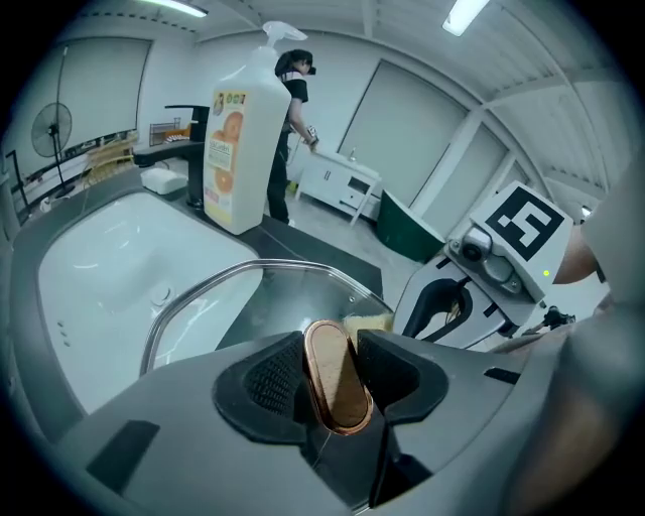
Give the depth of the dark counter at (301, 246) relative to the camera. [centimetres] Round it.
Its depth is about 27 centimetres.

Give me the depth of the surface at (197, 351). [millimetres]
About 103 millimetres from the camera.

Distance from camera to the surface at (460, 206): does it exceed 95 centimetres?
yes

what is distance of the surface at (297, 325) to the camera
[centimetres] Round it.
Roughly 17 centimetres from the viewpoint.

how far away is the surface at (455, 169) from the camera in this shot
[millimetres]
1942 millimetres, roughly.

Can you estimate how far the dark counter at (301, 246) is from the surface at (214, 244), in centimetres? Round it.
I get 14 centimetres.

